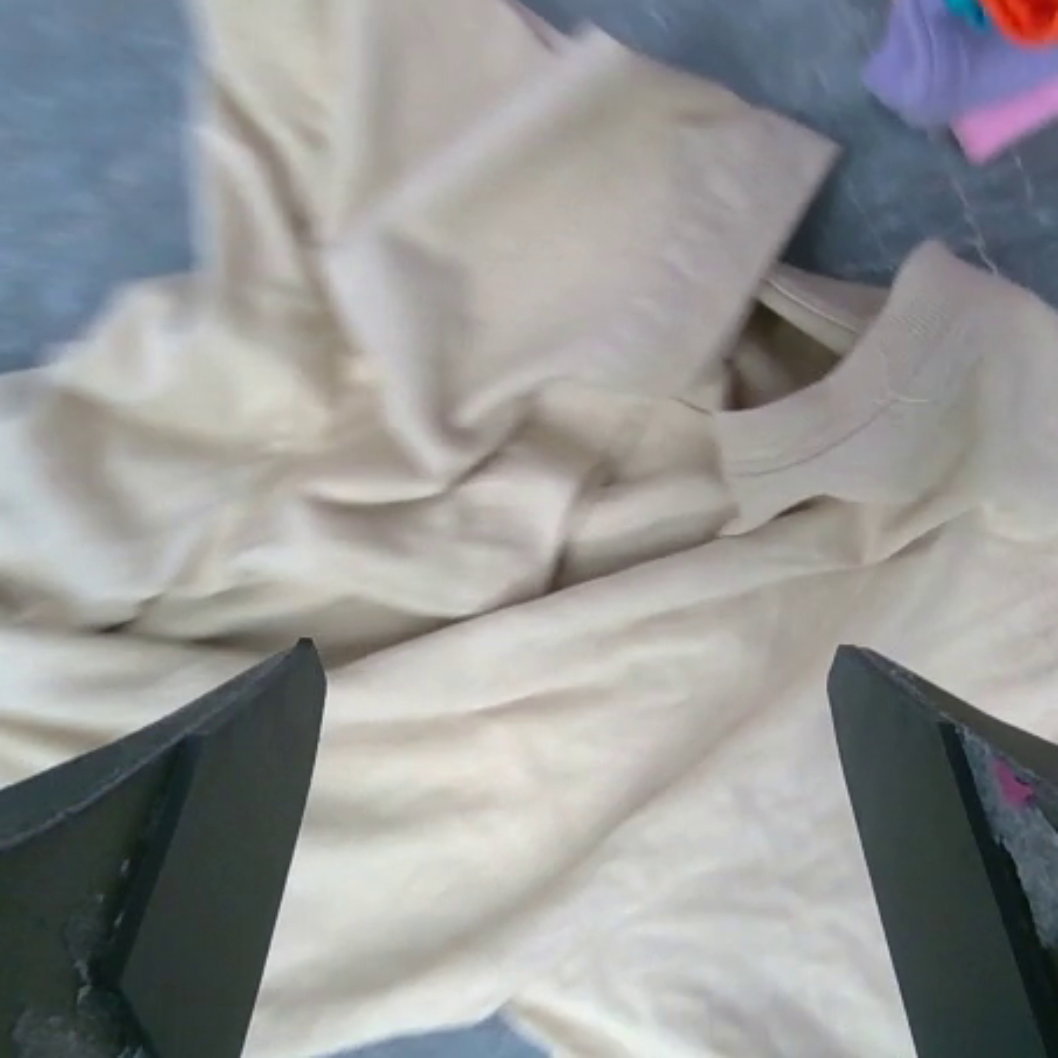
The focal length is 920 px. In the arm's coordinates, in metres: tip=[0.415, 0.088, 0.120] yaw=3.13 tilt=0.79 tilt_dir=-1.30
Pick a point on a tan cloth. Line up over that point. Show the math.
Tan cloth: at (433, 433)
Going straight down, the gripper lands at: (686, 570)
Gap right in the picture ≈ -0.063 m
Gap up in the picture ≈ 0.038 m
Picture right, in the arm's axes = (cos(yaw), sin(yaw)) = (cos(3.13), sin(3.13)) = (-1.000, 0.012)
Picture up, in the arm's axes = (-sin(yaw), cos(yaw)) = (-0.012, -1.000)
Move = gap right * picture right + gap up * picture up = -0.063 * (-1.000, 0.012) + 0.038 * (-0.012, -1.000) = (0.063, -0.039) m
Goal = tip + move = (0.415, 0.088) + (0.063, -0.039) = (0.478, 0.049) m
Length of the move = sqrt(0.063^2 + (-0.039)^2) = 0.074 m
Lined up already (within 0.02 m)? 0.074 >= 0.02, so no
